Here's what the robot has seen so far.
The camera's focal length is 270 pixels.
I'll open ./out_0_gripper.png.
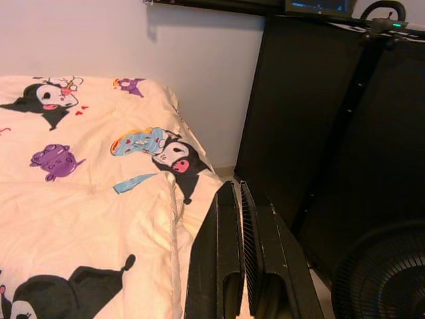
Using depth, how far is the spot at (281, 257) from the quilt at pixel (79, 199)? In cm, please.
45.1 cm
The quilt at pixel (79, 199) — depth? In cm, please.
45.0 cm
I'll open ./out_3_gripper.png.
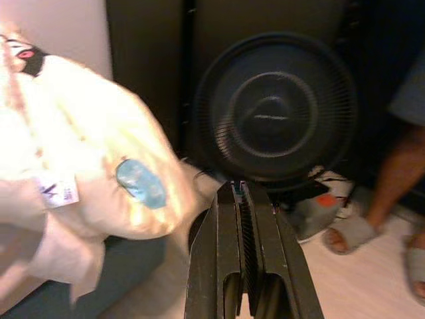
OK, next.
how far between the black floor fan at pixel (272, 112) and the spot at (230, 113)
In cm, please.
9.5 cm
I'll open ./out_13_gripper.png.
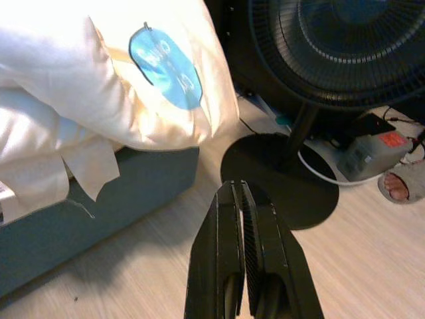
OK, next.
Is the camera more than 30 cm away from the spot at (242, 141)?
yes
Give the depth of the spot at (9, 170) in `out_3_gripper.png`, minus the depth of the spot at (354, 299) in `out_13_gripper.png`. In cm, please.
-29.6 cm
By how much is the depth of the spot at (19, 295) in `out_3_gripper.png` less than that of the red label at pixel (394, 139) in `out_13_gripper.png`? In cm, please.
38.3 cm
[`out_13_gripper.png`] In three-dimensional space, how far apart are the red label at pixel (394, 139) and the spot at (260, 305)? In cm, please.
87.0 cm
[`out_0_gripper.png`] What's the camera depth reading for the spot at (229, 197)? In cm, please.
9.3 cm
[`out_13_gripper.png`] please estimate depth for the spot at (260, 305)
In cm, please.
7.1 cm
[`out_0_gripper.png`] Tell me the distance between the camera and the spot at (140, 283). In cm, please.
31.2 cm
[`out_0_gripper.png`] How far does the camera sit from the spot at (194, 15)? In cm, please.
90.5 cm
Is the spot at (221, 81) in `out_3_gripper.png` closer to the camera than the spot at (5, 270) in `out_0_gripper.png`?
no
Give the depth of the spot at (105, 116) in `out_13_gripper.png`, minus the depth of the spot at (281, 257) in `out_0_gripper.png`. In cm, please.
13.9 cm
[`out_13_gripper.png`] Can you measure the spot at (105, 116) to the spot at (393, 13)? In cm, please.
44.4 cm
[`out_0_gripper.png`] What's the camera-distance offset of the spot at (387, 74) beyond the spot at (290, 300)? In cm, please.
61.4 cm
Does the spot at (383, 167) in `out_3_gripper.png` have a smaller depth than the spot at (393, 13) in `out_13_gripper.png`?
no
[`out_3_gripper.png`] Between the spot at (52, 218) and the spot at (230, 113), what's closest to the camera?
the spot at (52, 218)
